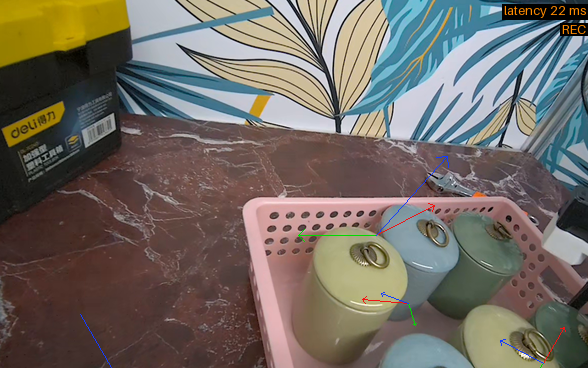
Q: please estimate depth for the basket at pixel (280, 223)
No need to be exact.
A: Roughly 32 cm.
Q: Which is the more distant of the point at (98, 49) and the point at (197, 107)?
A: The point at (197, 107), I'd say.
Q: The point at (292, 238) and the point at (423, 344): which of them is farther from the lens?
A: The point at (292, 238) is deeper.
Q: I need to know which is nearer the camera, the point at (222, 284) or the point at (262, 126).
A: The point at (222, 284), I think.
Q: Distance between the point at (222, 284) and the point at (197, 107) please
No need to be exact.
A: My estimate is 30 cm.
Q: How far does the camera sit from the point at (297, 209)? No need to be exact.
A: It's roughly 31 cm from the lens.
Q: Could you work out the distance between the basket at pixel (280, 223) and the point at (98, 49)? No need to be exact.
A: About 21 cm, straight-line.
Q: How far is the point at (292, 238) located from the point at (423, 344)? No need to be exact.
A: That's roughly 16 cm.
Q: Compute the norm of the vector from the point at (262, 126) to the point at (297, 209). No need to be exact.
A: 26 cm or so.
